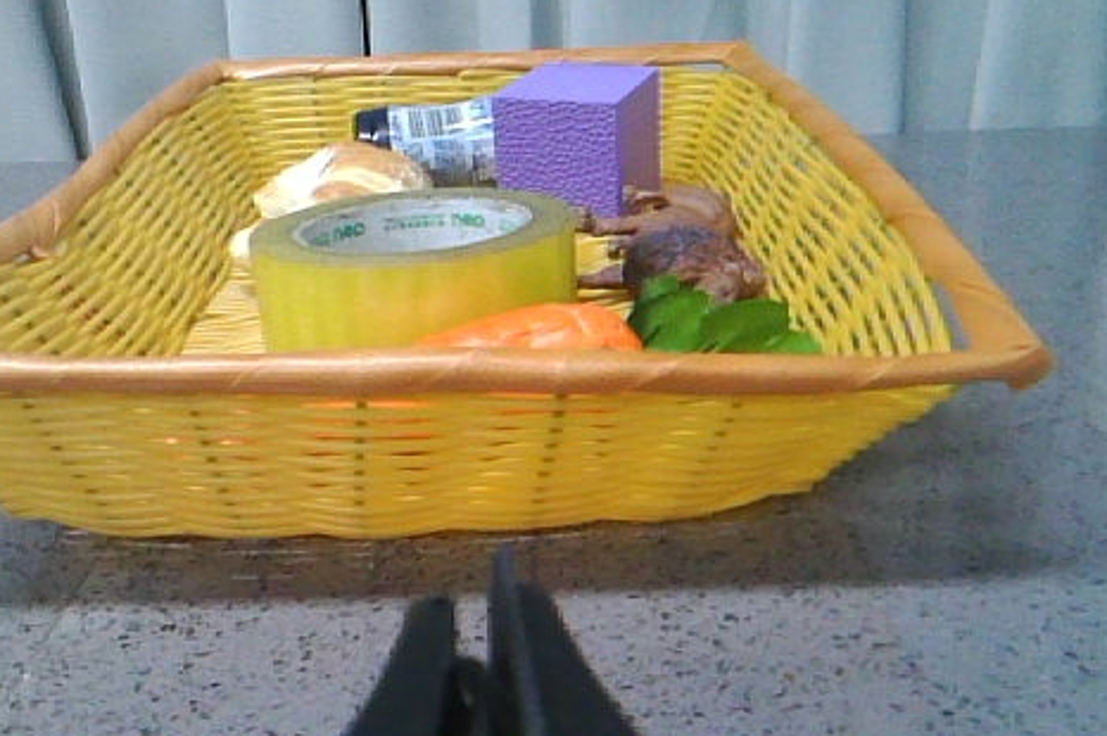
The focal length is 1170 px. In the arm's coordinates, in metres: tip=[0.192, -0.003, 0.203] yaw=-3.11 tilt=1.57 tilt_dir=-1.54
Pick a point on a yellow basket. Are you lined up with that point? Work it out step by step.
Yellow basket: pixel (419, 445)
Where the gripper would land if it went straight down: below the image
Error right in the image: about -0.018 m
Error up in the image: about 0.157 m
Image right, in the arm's axes = (cos(yaw), sin(yaw)) = (cos(-3.11), sin(-3.11)) = (-1.000, -0.032)
Image up, in the arm's axes = (-sin(yaw), cos(yaw)) = (0.032, -1.000)
Move = error right * image right + error up * image up = -0.018 * (-1.000, -0.032) + 0.157 * (0.032, -1.000) = (0.023, -0.156) m
Goal = tip + move = (0.192, -0.003) + (0.023, -0.156) = (0.215, -0.159) m
Distance to move = sqrt(0.023^2 + (-0.156)^2) = 0.158 m
Lined up (within 0.02 m)? 0.158 >= 0.02, so no
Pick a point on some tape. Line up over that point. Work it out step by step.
Tape: pixel (409, 262)
Where the gripper would land if it went straight down: below the image
Error right in the image: about -0.022 m
Error up in the image: about 0.237 m
Image right, in the arm's axes = (cos(yaw), sin(yaw)) = (cos(-3.11), sin(-3.11)) = (-1.000, -0.032)
Image up, in the arm's axes = (-sin(yaw), cos(yaw)) = (0.032, -1.000)
Move = error right * image right + error up * image up = -0.022 * (-1.000, -0.032) + 0.237 * (0.032, -1.000) = (0.030, -0.236) m
Goal = tip + move = (0.192, -0.003) + (0.030, -0.236) = (0.222, -0.239) m
Distance to move = sqrt(0.030^2 + (-0.236)^2) = 0.238 m
Lined up before the move (within 0.02 m)? 0.238 >= 0.02, so no
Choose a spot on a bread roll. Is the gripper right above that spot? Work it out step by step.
Bread roll: pixel (338, 176)
Where the gripper would land if it went straight down: below the image
Error right in the image: about -0.058 m
Error up in the image: about 0.378 m
Image right, in the arm's axes = (cos(yaw), sin(yaw)) = (cos(-3.11), sin(-3.11)) = (-1.000, -0.032)
Image up, in the arm's axes = (-sin(yaw), cos(yaw)) = (0.032, -1.000)
Move = error right * image right + error up * image up = -0.058 * (-1.000, -0.032) + 0.378 * (0.032, -1.000) = (0.070, -0.376) m
Goal = tip + move = (0.192, -0.003) + (0.070, -0.376) = (0.262, -0.379) m
Distance to move = sqrt(0.070^2 + (-0.376)^2) = 0.382 m
Lined up (within 0.02 m)? 0.382 >= 0.02, so no
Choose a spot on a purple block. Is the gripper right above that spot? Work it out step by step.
Purple block: pixel (578, 134)
Where the gripper would land if it went straight down: below the image
Error right in the image: about 0.043 m
Error up in the image: about 0.417 m
Image right, in the arm's axes = (cos(yaw), sin(yaw)) = (cos(-3.11), sin(-3.11)) = (-1.000, -0.032)
Image up, in the arm's axes = (-sin(yaw), cos(yaw)) = (0.032, -1.000)
Move = error right * image right + error up * image up = 0.043 * (-1.000, -0.032) + 0.417 * (0.032, -1.000) = (-0.030, -0.418) m
Goal = tip + move = (0.192, -0.003) + (-0.030, -0.418) = (0.162, -0.421) m
Distance to move = sqrt((-0.030)^2 + (-0.418)^2) = 0.419 m
Lined up (within 0.02 m)? 0.419 >= 0.02, so no
